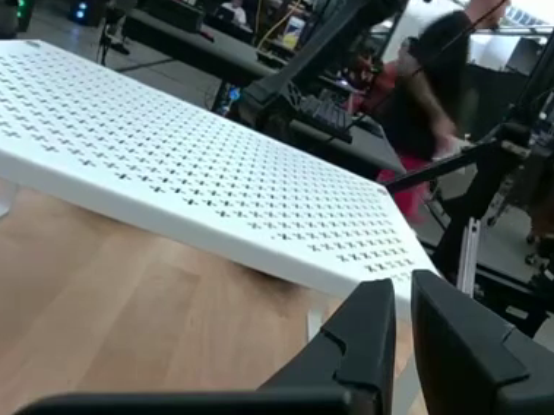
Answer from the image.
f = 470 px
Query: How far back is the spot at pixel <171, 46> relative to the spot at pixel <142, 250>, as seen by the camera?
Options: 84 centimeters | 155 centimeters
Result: 84 centimeters
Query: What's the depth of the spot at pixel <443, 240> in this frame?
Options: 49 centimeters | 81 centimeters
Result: 81 centimeters
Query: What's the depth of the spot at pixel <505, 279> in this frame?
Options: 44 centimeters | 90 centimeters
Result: 90 centimeters
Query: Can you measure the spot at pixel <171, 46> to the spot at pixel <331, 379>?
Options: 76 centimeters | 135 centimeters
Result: 135 centimeters
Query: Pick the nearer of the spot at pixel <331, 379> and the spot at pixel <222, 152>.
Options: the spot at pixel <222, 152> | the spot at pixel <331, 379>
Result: the spot at pixel <331, 379>
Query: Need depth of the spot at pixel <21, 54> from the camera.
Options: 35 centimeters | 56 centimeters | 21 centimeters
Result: 35 centimeters
